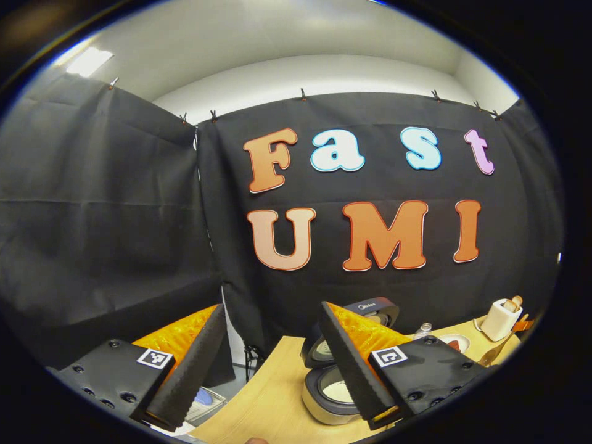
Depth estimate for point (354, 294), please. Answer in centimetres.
Somewhere near 74 cm.
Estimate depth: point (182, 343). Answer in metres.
Depth: 0.07 m.
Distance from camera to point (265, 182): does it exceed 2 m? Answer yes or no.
no
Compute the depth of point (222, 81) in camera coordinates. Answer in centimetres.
98 cm from the camera.
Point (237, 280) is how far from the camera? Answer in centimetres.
Approximately 90 cm.
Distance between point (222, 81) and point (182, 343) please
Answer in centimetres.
It comes to 157 cm.
